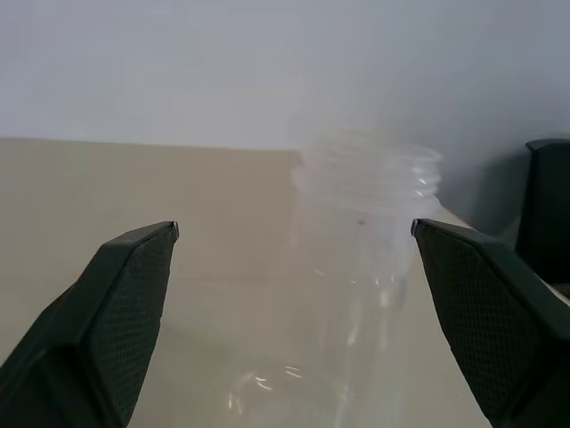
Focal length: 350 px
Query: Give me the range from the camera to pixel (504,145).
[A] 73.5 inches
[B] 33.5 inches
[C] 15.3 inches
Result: B
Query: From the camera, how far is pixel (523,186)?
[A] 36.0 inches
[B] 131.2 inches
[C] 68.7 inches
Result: A
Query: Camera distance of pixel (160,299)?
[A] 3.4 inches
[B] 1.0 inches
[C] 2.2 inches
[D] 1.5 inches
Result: A
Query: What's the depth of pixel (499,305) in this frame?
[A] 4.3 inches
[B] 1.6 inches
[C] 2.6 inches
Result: C
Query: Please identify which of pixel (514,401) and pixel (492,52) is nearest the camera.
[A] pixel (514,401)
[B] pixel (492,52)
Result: A
